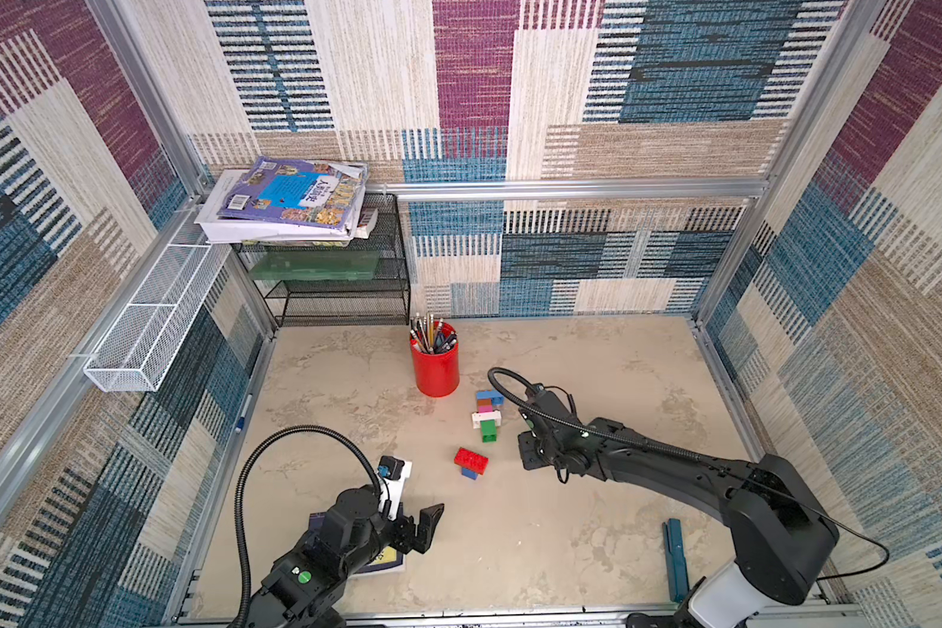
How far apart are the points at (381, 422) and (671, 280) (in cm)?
82.6
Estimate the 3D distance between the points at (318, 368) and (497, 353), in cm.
45.6
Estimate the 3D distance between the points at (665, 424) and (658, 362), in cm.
18.7
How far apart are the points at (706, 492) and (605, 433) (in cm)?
16.3
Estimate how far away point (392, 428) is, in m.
1.026
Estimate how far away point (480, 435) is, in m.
0.999
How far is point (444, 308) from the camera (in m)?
1.243
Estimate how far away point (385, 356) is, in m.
1.161
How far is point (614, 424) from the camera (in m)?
0.647
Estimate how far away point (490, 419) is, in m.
1.009
